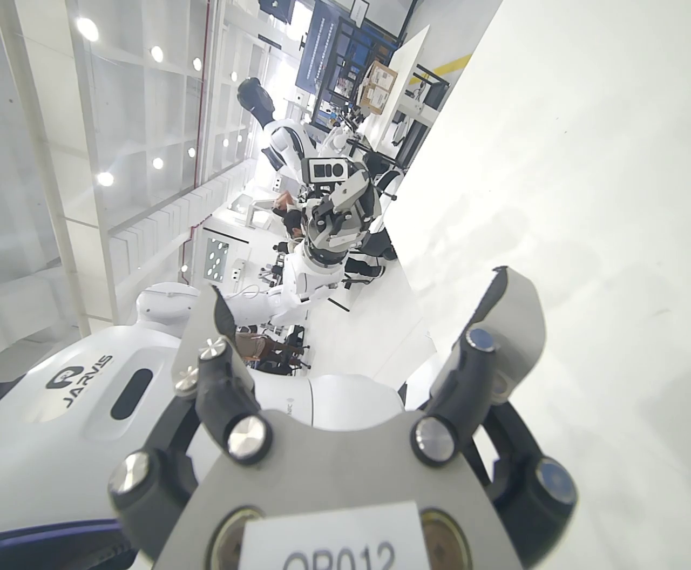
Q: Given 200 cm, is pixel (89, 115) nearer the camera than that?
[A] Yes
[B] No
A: B
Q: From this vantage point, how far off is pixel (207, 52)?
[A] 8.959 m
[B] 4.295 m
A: B
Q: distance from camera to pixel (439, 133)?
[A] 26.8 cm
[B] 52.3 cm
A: B
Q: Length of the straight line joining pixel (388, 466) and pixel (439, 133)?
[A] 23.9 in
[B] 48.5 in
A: A
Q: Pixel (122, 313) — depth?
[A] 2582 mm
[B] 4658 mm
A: B
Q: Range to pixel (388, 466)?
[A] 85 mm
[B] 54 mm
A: B
